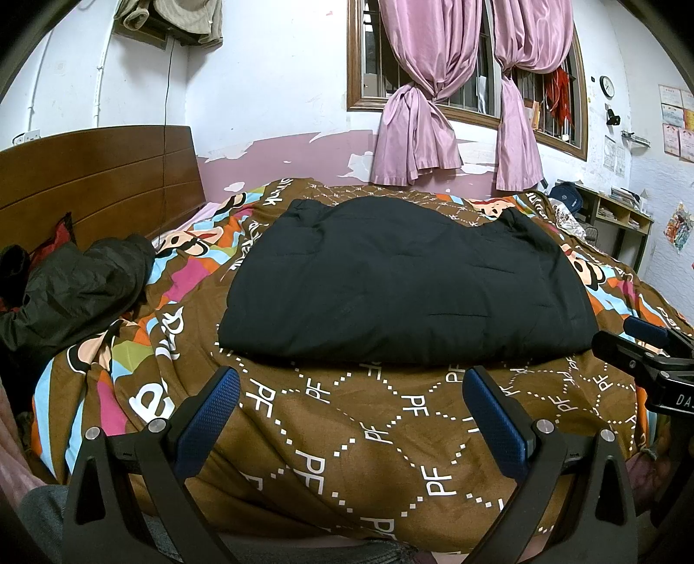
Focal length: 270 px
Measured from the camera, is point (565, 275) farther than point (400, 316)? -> yes
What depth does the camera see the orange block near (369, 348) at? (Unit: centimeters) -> can't see any orange block
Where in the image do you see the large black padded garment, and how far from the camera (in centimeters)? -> (404, 278), 24.9 centimetres
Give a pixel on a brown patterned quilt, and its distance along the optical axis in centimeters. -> (369, 434), 20.3 centimetres
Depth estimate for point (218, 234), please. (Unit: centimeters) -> 75.2 centimetres
